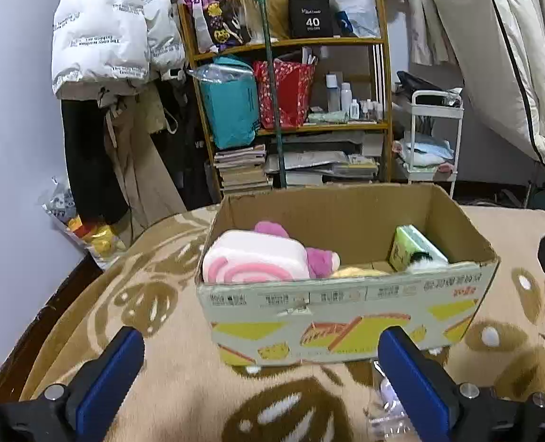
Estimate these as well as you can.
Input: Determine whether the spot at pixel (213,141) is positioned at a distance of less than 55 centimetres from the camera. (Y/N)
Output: N
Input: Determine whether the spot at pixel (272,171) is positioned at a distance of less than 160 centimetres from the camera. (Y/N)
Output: Y
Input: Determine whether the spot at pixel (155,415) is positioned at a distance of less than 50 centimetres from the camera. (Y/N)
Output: Y
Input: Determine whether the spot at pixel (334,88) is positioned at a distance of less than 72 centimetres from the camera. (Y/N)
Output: N
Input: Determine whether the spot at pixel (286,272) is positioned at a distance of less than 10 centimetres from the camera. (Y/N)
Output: N
